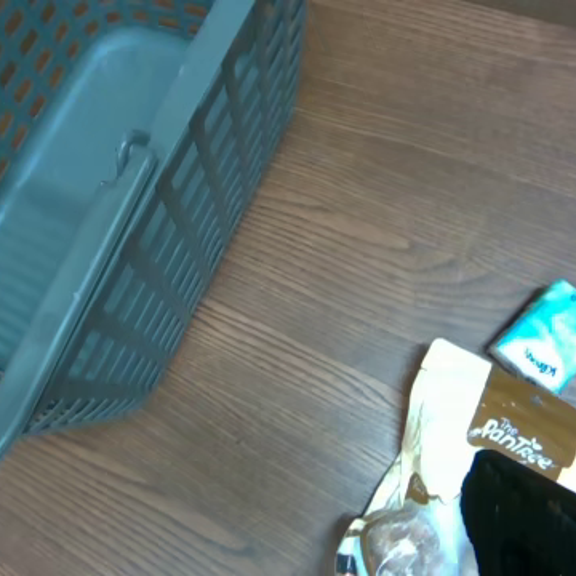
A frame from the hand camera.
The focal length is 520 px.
Prompt: To back off from the small teal pack at (564, 328), should the gripper head right or left in the camera's view?
Response: Left

Prompt: Would a small move of the gripper to the camera's right take it farther from the small teal pack at (564, 328)?
Response: No

